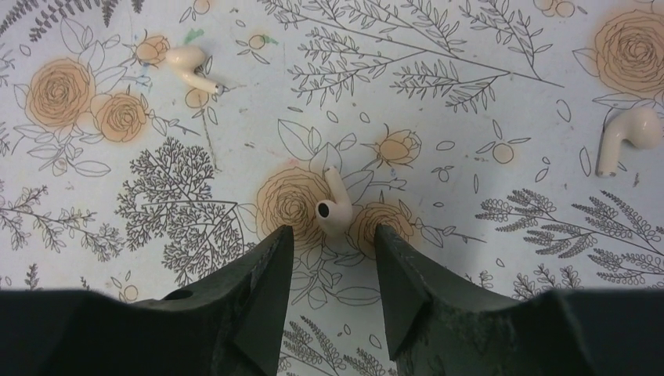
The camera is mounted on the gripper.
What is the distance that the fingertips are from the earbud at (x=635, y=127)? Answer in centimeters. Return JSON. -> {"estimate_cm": 13.3}
